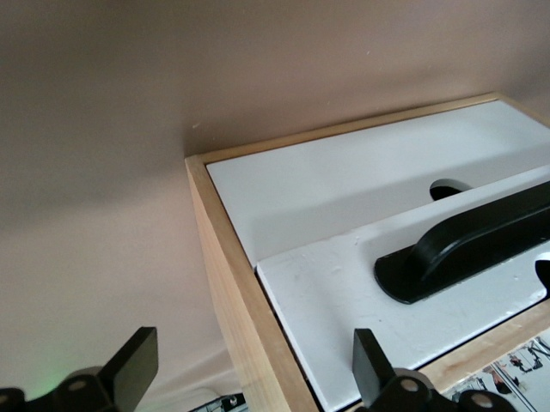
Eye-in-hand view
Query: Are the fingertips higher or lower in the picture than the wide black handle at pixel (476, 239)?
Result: lower
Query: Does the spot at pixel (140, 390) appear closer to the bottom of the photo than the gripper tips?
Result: yes
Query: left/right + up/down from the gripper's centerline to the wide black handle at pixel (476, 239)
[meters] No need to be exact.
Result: right by 0.13 and up by 0.04
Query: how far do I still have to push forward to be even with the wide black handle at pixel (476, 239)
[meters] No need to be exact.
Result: 0.03
